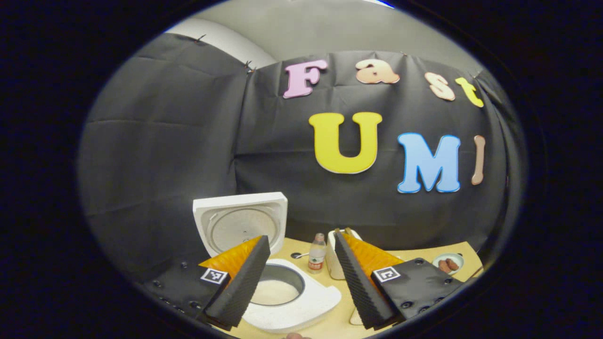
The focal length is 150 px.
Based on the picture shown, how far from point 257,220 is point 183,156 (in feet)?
1.956

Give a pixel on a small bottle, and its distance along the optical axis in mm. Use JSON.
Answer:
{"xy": [317, 254], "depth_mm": 514}

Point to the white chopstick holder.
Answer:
(336, 262)

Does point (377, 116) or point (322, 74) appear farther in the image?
point (322, 74)

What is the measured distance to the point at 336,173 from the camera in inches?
28.17

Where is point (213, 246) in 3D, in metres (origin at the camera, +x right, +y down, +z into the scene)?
(-0.240, 0.231, 0.312)

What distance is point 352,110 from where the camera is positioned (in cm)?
66.3

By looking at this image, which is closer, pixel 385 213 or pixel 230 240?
pixel 230 240

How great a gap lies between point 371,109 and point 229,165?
88.8cm

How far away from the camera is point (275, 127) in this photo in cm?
82.0

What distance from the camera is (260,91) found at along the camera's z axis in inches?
33.94

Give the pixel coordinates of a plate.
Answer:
(448, 262)

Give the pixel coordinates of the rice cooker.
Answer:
(292,301)

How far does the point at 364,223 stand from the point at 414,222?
0.280 m

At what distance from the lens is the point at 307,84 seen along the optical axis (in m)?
0.743

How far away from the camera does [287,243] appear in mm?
804

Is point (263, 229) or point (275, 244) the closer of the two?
point (263, 229)

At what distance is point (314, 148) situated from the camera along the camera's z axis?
0.744 meters

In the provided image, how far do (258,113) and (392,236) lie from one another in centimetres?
113.0

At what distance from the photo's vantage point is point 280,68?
80.4 centimetres

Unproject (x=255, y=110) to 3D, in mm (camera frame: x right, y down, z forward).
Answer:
(-299, -455, 874)
